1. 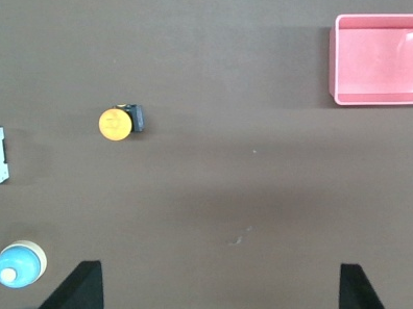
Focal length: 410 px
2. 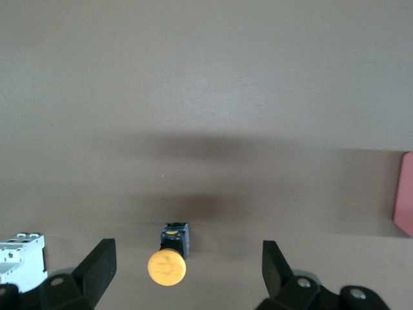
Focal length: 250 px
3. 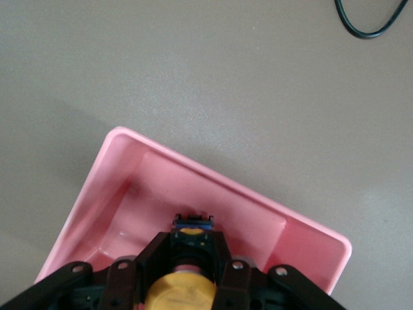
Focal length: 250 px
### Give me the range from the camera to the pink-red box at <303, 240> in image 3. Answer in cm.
It's about 17.3 cm away.

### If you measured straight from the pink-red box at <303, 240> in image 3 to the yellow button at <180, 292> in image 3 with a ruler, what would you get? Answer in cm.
I'd say 10.0 cm.

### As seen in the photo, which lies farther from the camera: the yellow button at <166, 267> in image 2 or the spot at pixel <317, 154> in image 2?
The spot at pixel <317, 154> in image 2 is the more distant one.

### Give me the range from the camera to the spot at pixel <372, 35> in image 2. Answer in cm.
28.8 cm or so.

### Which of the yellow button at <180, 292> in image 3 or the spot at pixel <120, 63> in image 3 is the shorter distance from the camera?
The yellow button at <180, 292> in image 3 sits closer.

